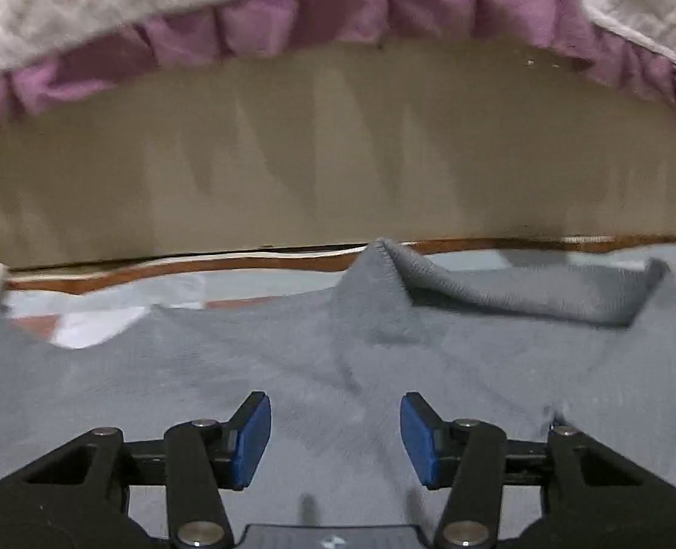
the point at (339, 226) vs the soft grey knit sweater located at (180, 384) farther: The point at (339, 226)
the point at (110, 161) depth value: 0.34 metres
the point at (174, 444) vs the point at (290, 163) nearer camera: The point at (174, 444)
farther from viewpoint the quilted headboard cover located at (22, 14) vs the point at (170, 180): The point at (170, 180)
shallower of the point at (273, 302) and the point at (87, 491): The point at (87, 491)
